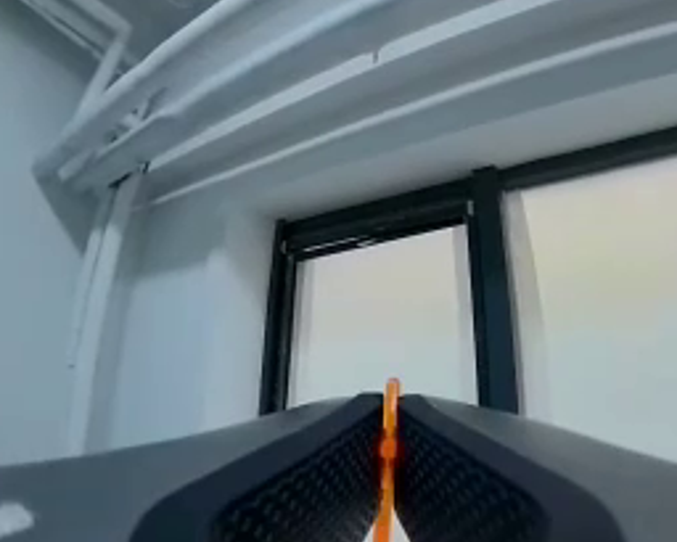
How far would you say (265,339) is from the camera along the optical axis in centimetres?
159.1

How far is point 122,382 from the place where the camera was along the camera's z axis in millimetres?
1751

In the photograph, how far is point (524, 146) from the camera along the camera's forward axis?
1.06m

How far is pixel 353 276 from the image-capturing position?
4.884 feet

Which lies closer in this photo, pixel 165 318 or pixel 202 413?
pixel 202 413

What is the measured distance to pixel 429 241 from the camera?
1.33 m

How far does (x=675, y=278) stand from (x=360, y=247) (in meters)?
1.05

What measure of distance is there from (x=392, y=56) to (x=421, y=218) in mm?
543

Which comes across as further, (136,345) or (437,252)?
(136,345)

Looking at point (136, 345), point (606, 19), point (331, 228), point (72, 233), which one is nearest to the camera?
point (606, 19)

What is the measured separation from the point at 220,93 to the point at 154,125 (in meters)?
0.38

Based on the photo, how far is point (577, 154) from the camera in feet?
3.42

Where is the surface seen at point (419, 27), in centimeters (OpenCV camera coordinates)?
(19.1, -61.6, 88.0)

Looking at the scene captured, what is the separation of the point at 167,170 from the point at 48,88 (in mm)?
909

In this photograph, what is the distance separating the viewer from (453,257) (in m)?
1.26

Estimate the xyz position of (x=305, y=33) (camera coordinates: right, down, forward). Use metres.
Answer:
(-0.109, -0.647, 0.984)

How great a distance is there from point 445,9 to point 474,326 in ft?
2.88

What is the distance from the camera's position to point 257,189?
1.49 metres

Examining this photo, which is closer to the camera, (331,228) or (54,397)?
(331,228)

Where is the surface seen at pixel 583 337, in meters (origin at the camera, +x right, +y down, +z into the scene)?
(0.669, 0.203, 0.986)

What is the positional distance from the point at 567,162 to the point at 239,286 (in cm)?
124.2

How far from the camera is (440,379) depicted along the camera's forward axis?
121.3cm

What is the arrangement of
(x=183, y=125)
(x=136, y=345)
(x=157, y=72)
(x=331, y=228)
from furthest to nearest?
(x=136, y=345), (x=331, y=228), (x=183, y=125), (x=157, y=72)
